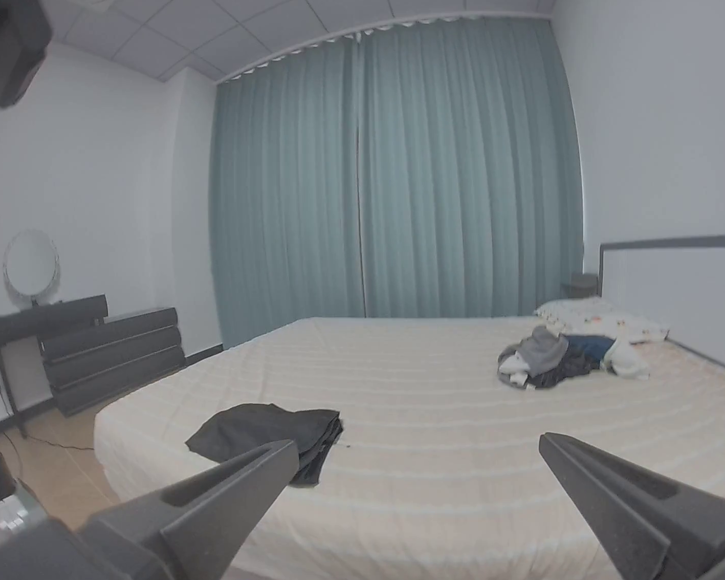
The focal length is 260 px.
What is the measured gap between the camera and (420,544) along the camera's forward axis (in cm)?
25.8

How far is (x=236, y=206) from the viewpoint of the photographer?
245.6 centimetres

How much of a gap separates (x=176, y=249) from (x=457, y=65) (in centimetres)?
283.1

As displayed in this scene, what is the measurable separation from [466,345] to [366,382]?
491 mm

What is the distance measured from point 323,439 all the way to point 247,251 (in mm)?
2305

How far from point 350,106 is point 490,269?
173.6cm

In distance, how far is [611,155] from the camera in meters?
1.03

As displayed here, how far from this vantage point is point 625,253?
3.197 feet

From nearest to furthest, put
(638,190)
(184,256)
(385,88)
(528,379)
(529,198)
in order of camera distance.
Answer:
(528,379), (638,190), (529,198), (385,88), (184,256)

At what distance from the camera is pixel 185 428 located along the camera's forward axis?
0.56 meters

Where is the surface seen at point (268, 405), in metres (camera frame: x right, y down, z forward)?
(-0.247, 0.287, 0.637)

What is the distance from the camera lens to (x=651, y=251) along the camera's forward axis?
2.494 feet

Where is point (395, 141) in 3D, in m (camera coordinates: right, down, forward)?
(0.222, -1.144, 1.899)

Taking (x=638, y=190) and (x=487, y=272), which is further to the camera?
(x=487, y=272)

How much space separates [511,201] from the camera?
65.43 inches

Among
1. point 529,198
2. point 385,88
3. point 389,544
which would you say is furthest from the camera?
point 385,88

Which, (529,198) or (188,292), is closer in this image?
(529,198)

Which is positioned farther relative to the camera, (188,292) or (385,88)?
(188,292)

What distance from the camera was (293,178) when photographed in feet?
7.30

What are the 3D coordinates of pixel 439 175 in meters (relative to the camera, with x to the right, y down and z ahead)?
(0.539, -0.852, 1.820)

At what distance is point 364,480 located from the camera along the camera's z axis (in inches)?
15.30

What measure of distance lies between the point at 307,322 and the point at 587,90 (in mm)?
2488

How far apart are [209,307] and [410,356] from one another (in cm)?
234.9
